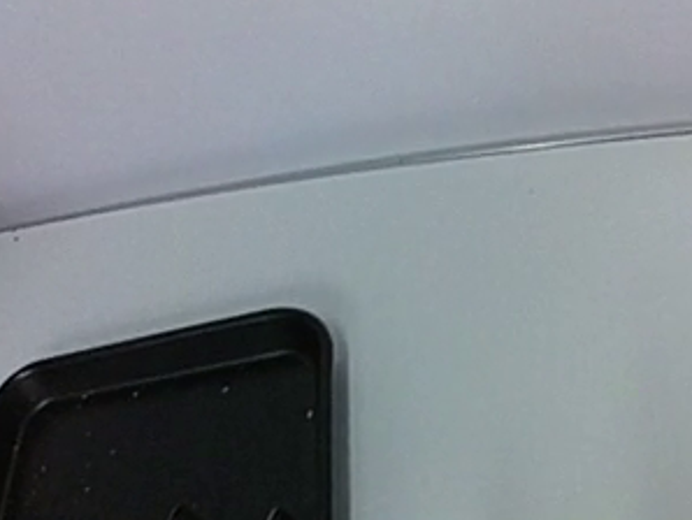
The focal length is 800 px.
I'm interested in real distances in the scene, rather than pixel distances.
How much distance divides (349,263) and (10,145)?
330 mm

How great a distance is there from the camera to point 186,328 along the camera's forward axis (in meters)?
0.478

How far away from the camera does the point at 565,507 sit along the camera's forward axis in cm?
34.8

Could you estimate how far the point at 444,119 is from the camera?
0.564 metres

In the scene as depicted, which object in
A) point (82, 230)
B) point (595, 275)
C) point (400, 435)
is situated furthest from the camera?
point (82, 230)

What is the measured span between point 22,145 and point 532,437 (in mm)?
484

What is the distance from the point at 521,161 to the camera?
0.532 meters

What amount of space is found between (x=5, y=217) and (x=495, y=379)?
498 mm

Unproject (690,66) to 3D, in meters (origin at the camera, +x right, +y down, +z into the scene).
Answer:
(0.231, -0.137, 0.500)

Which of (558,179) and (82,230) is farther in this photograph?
(82,230)

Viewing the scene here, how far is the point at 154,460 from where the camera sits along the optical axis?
1.452ft

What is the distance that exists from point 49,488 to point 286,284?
0.197m

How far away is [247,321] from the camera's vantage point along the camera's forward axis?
0.466 m

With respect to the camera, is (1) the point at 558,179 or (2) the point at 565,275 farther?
(1) the point at 558,179

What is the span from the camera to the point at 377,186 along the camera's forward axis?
0.557 m

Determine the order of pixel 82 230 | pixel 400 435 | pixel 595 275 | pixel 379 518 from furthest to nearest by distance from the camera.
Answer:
pixel 82 230 → pixel 595 275 → pixel 400 435 → pixel 379 518

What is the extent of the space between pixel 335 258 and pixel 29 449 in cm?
23.5

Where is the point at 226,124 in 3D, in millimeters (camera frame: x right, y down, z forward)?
(-91, -102, 596)

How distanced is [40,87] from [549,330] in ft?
1.401

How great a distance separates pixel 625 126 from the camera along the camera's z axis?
0.541 meters

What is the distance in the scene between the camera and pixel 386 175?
1.844 ft

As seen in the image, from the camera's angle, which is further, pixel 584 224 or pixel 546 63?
pixel 546 63

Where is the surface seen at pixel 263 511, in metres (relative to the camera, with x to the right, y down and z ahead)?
(-0.045, 0.128, 0.397)
